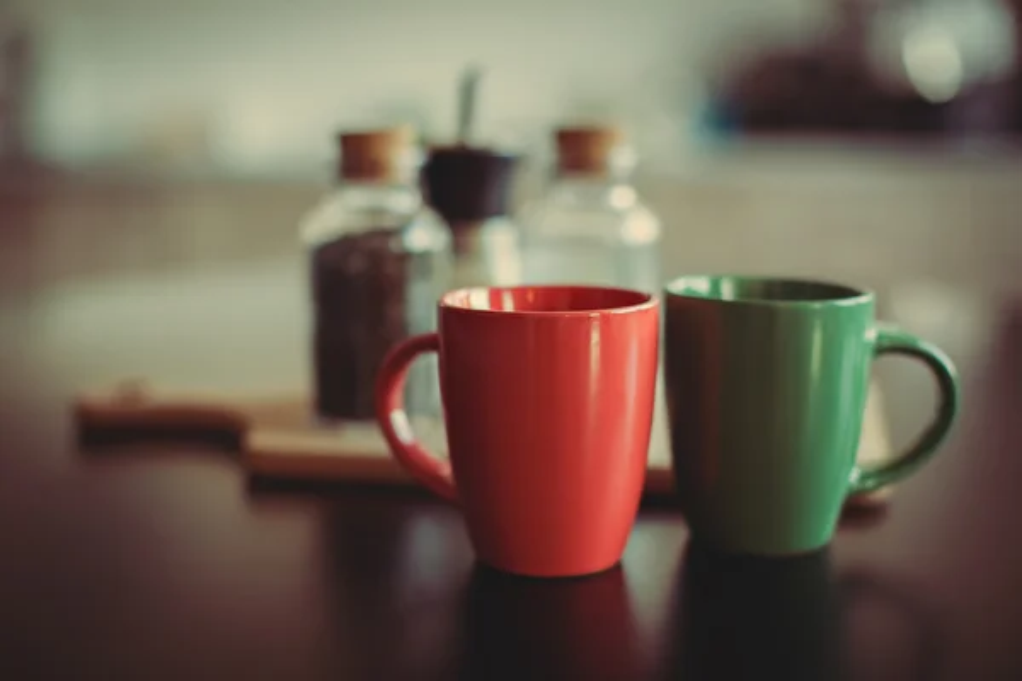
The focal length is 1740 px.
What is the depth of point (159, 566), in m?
0.74
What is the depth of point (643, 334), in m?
0.73
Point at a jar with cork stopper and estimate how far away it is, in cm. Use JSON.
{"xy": [373, 276], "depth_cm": 89.5}
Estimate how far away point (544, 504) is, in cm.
72.4
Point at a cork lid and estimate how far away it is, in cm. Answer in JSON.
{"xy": [377, 152], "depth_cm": 88.7}
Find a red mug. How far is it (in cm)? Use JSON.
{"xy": [537, 419], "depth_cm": 71.5}
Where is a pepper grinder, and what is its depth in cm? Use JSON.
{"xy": [476, 200], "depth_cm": 95.7}
